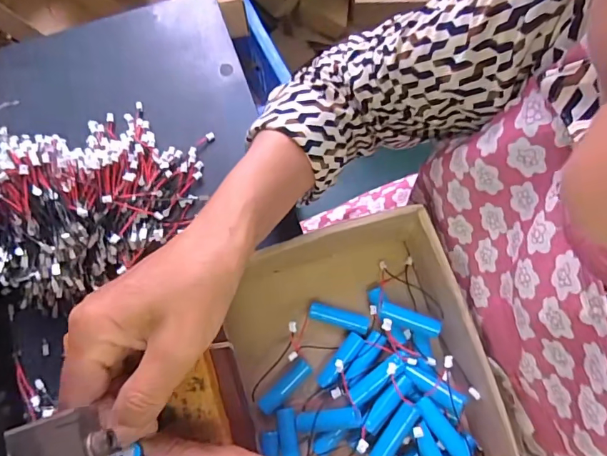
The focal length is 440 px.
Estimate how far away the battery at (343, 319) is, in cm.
36.4
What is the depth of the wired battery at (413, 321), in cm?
35.1
